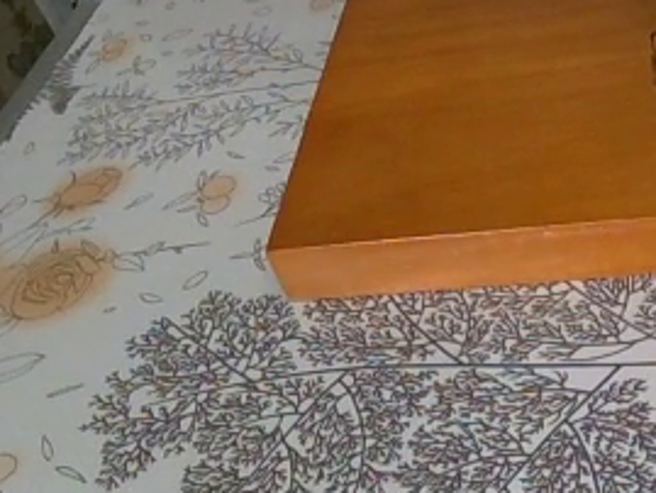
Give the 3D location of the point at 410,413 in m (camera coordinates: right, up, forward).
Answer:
(0.018, -0.036, 0.204)

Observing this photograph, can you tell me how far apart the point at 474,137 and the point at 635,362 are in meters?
0.07

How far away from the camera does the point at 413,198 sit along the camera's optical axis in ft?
0.75

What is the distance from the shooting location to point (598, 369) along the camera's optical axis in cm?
19.6

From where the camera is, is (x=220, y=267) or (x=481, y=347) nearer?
(x=481, y=347)

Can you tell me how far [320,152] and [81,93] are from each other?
131 mm

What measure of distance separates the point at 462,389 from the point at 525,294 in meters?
0.03

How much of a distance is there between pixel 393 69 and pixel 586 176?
3.01 inches

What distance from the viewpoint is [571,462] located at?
0.18 meters

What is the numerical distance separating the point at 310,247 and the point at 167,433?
0.176 feet

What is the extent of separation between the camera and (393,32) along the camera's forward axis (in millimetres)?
285

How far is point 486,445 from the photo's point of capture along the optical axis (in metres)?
0.19

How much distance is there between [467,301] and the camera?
0.22 m

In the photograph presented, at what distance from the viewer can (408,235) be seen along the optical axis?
0.22 meters

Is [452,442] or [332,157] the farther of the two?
[332,157]

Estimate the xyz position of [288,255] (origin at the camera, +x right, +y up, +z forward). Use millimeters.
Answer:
(-8, -2, 231)

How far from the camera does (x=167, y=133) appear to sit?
0.32 metres

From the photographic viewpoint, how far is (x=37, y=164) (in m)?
0.33

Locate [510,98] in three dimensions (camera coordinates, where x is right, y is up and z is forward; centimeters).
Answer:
(4.8, 3.8, 24.5)

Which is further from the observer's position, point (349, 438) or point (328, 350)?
point (328, 350)

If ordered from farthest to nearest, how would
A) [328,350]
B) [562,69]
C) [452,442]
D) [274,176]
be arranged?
[274,176] → [562,69] → [328,350] → [452,442]

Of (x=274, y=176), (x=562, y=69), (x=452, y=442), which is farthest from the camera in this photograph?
(x=274, y=176)

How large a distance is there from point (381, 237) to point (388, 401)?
3.8cm
